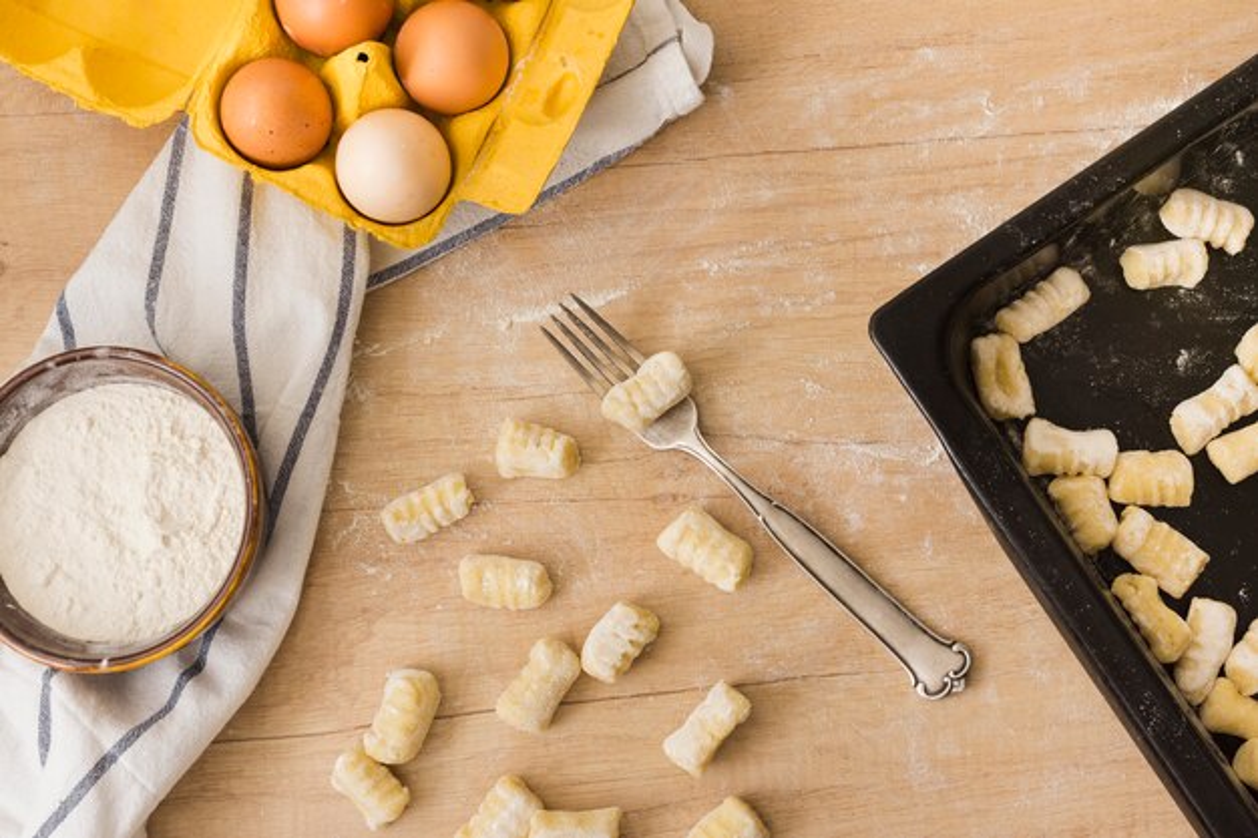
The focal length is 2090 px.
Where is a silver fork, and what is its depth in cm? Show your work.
Position in the image: (778, 519)
Opposite edges: (553, 318), (963, 688)
Size in pixels = √((963 - 553)² + (688 - 318)²) = 552 px
Physical size ≈ 21.1 cm
Depth = focal length · physical size / size in pixels = 2090 · 21.1 / 552 = 79.9 cm
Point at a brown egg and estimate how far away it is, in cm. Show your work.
Position in the image: (276, 113)
Opposite edges: (230, 79), (322, 147)
Size in pixels = √((322 - 230)² + (147 - 79)²) = 114 px
Physical size ≈ 4.2 cm
Depth = focal length · physical size / size in pixels = 2090 · 4.2 / 114 = 77.0 cm
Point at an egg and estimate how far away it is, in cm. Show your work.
Position in the image: (392, 165)
Opposite edges: (342, 137), (443, 195)
Size in pixels = √((443 - 342)² + (195 - 137)²) = 116 px
Physical size ≈ 4.2 cm
Depth = focal length · physical size / size in pixels = 2090 · 4.2 / 116 = 75.7 cm
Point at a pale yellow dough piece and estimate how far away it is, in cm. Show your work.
Position in the image: (402, 716)
Opposite edges: (382, 762), (423, 670)
Size in pixels = √((423 - 382)² + (762 - 670)²) = 101 px
Physical size ≈ 3.8 cm
Depth = focal length · physical size / size in pixels = 2090 · 3.8 / 101 = 78.6 cm
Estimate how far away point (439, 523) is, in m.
0.804
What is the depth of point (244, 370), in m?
0.810
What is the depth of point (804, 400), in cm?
81.7
